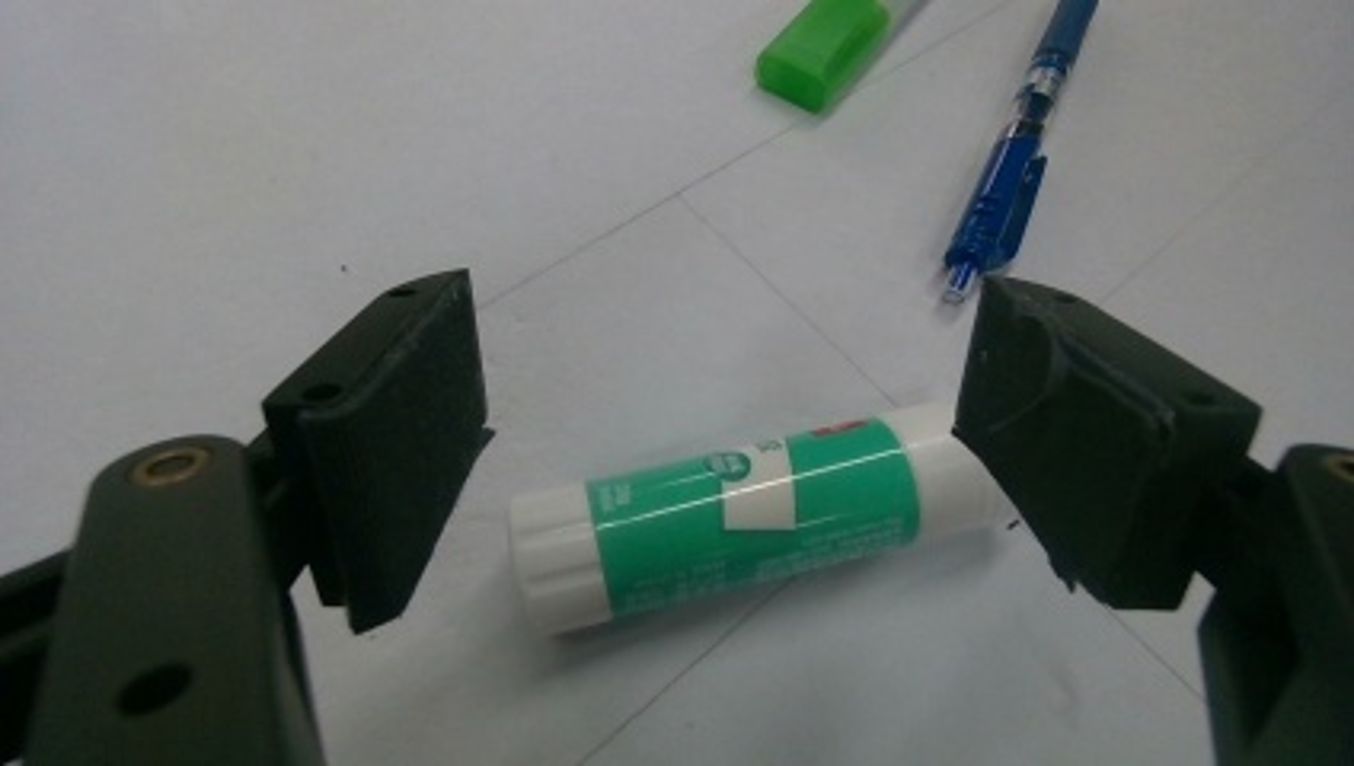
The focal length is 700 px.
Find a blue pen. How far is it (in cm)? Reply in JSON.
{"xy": [988, 231], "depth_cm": 17.1}
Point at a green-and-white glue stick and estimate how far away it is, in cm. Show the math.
Position in the image: (637, 540)
Endpoints: (742, 449), (772, 580)
Size in pixels = √((772 − 742)² + (580 − 449)²) = 134 px
Physical size ≈ 2.4 cm
Distance from the camera = focal length × physical size / size in pixels = 700 × 2.4 / 134 = 12.5 cm
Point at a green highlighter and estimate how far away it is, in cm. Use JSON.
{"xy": [819, 52], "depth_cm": 19.6}
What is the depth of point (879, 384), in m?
0.160
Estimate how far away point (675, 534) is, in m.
0.117
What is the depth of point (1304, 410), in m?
0.160
